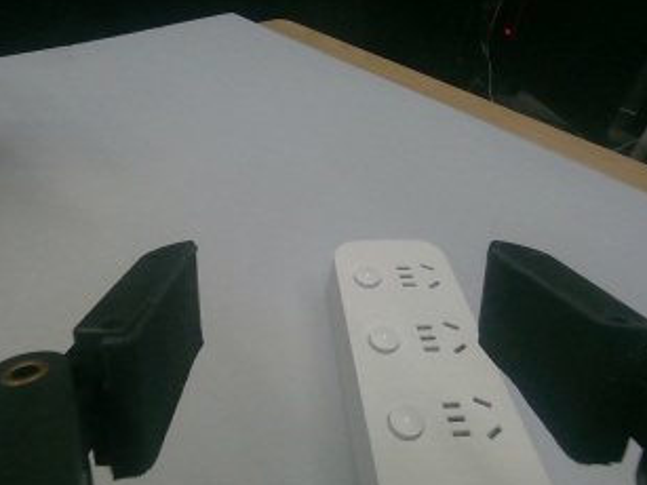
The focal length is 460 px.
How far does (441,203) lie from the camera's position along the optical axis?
1.181 feet

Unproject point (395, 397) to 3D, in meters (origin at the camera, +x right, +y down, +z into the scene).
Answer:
(0.030, 0.066, 0.196)

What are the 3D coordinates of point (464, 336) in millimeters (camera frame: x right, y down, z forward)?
(67, 45, 223)

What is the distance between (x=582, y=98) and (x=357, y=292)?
1.895 m

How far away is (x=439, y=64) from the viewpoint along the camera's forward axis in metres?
1.819

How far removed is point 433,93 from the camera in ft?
1.717

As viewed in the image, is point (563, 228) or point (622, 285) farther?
point (563, 228)

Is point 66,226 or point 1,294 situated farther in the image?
point 66,226

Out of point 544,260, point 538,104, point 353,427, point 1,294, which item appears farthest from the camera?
point 538,104

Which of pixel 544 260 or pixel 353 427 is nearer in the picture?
pixel 544 260

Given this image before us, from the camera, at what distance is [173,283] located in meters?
0.081

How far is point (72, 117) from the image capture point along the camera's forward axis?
0.408 m

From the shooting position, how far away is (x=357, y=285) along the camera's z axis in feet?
0.796

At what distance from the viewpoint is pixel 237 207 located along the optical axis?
13.06 inches

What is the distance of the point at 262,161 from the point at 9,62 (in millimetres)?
342

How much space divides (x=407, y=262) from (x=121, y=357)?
21.0 cm

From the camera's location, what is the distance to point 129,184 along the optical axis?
0.339 m

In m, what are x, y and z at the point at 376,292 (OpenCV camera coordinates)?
(0.027, 0.026, 0.240)

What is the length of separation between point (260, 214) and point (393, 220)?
9.7 centimetres

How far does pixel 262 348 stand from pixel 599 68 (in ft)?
6.224

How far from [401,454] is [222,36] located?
1.896ft

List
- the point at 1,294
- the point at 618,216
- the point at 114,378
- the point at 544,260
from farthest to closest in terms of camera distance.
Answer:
1. the point at 618,216
2. the point at 1,294
3. the point at 544,260
4. the point at 114,378

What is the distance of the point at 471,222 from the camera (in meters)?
0.346
